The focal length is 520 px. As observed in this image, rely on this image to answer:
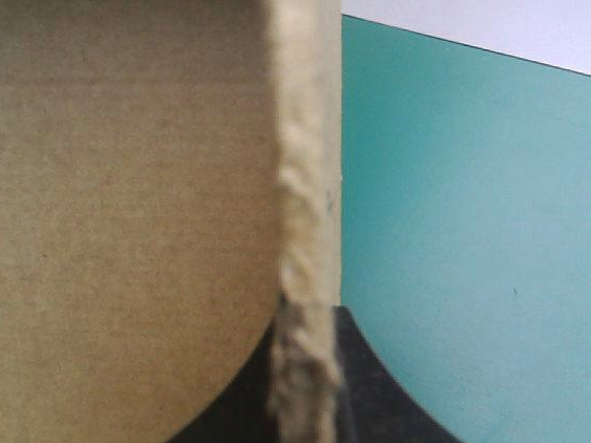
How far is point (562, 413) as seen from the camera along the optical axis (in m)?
0.36

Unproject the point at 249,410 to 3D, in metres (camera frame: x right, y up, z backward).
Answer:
(-0.007, -0.028, -0.078)

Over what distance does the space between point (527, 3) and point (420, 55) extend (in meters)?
0.12

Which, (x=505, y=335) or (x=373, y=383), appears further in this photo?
(x=505, y=335)

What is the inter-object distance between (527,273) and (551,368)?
71 mm

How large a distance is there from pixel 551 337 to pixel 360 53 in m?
0.32

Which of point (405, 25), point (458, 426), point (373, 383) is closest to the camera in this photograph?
point (373, 383)

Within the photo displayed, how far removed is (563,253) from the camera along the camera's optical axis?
400 millimetres

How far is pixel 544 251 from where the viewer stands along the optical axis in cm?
40.4

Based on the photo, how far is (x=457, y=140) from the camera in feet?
1.51

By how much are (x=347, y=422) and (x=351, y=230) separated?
37.6 centimetres

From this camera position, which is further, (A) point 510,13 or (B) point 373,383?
(A) point 510,13

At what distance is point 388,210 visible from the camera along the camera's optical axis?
17.64 inches

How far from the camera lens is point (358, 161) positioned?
1.562ft

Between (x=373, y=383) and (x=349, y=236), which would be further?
(x=349, y=236)

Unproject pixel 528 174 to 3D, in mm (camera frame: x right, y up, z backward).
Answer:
(195, 39, -432)

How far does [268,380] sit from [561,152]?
42.3 cm

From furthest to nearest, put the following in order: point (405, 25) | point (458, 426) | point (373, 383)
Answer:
point (405, 25) > point (458, 426) > point (373, 383)

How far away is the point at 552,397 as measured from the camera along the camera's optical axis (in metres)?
0.36

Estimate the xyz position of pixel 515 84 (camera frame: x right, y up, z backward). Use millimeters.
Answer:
(201, 125, -470)

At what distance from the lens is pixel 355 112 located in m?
0.50

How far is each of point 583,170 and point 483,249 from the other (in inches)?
4.20

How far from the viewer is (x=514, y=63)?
48.0 centimetres
